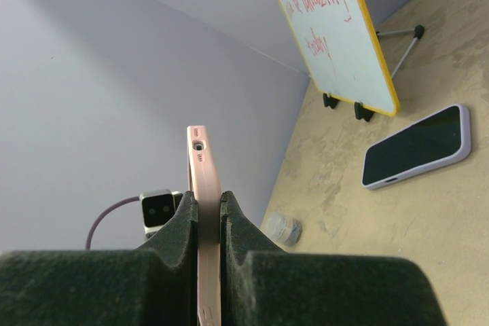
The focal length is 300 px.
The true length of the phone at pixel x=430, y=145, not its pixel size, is 14.9 centimeters.
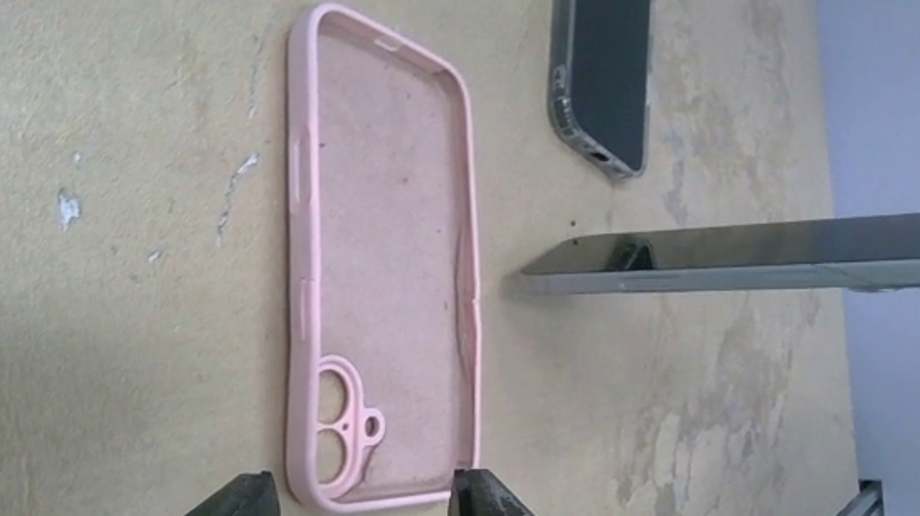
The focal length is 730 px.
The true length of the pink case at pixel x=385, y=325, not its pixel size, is 15.6 centimeters.
